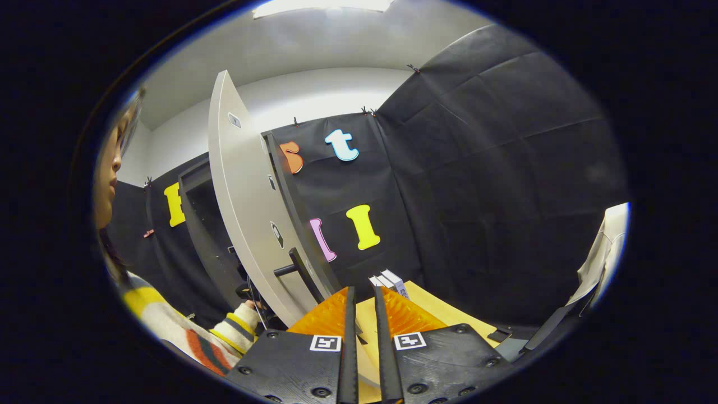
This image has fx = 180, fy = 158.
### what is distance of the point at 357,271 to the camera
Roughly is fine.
about 40 inches

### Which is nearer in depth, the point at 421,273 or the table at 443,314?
the table at 443,314

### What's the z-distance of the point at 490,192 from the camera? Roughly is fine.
about 24 inches

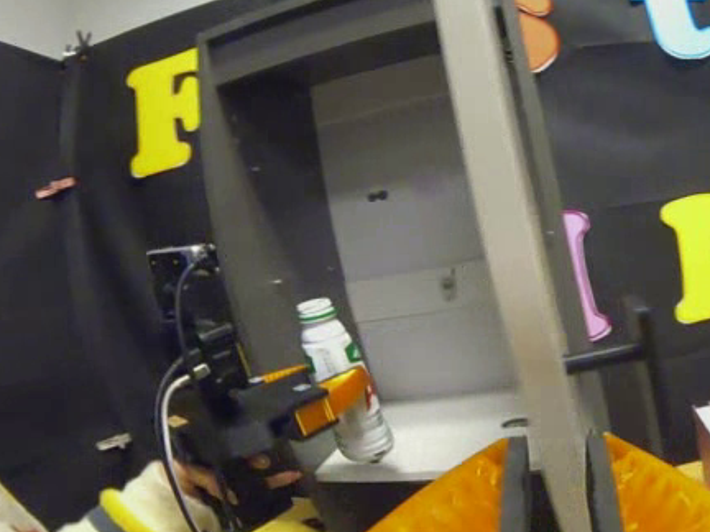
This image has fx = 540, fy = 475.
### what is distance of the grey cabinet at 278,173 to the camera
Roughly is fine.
about 28 inches

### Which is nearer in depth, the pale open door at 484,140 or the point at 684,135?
the pale open door at 484,140

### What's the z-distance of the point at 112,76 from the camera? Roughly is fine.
about 47 inches

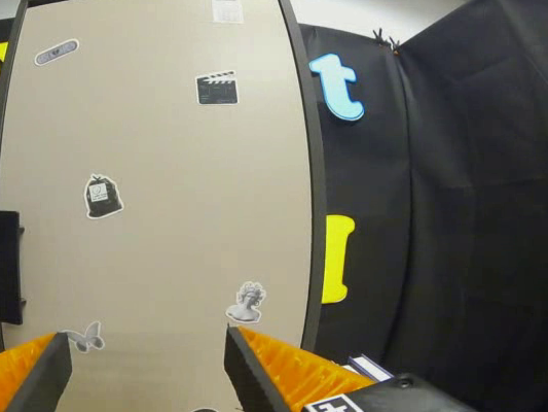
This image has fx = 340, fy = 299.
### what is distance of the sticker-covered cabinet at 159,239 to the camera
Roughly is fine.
about 12 inches

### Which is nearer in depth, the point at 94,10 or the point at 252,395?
the point at 252,395

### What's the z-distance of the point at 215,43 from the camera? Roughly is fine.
about 13 inches

